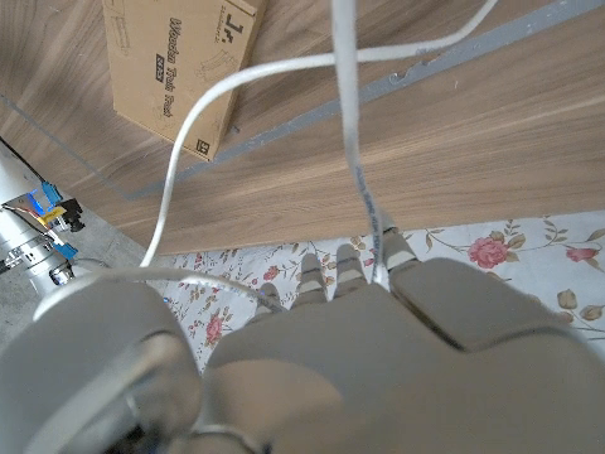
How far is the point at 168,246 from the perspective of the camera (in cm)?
83.9

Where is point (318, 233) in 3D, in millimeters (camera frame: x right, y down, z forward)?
(29, 14, 610)

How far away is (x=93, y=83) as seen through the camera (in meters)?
0.405

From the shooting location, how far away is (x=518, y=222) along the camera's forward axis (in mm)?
468

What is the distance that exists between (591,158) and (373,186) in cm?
23.4

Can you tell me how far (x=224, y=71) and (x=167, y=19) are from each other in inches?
2.62

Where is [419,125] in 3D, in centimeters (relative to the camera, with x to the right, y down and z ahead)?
(14.0, -11.5, 37.8)

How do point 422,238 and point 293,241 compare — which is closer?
point 422,238

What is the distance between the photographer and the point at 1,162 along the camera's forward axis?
26.4cm

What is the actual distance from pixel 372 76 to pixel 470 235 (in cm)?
29.1

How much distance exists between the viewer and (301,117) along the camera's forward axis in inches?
15.54

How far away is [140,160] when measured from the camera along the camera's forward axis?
53.2 cm

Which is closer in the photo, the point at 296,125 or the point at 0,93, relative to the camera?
the point at 296,125

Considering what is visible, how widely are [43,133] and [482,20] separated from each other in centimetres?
74.9

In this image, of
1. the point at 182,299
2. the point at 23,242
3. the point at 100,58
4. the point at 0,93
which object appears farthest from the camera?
the point at 182,299

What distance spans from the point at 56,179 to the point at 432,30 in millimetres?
869

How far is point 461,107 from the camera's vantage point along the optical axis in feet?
1.160

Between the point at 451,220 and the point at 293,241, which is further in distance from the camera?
the point at 293,241

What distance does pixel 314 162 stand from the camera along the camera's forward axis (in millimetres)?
453

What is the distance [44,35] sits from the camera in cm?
35.5

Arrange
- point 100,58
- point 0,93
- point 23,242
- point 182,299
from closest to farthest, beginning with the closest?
1. point 23,242
2. point 100,58
3. point 0,93
4. point 182,299

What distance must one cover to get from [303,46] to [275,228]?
1.201 feet

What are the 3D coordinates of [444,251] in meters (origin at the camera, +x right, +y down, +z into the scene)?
(0.223, 0.037, 0.494)
